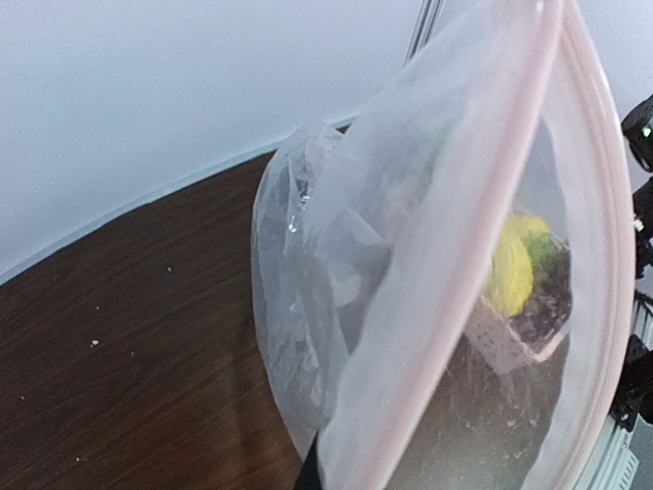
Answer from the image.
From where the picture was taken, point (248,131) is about 564 mm away.
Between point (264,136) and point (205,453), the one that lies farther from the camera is point (264,136).
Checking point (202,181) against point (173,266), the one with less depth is point (173,266).
